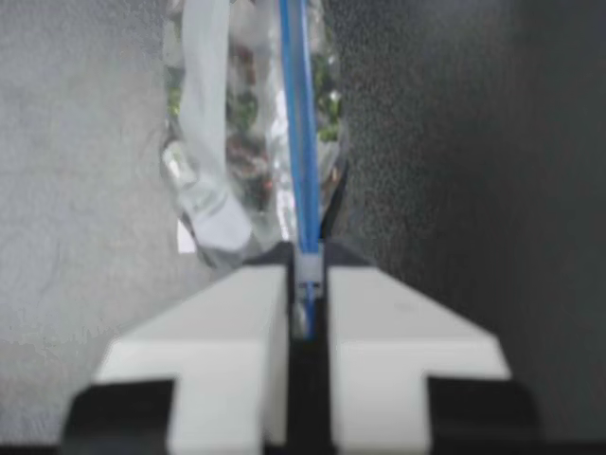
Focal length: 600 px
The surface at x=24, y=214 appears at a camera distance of 9 in.
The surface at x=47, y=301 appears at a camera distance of 9 in.
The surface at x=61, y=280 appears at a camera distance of 9 in.
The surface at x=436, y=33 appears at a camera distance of 9 in.
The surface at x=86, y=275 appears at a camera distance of 9 in.
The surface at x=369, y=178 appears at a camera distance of 9 in.
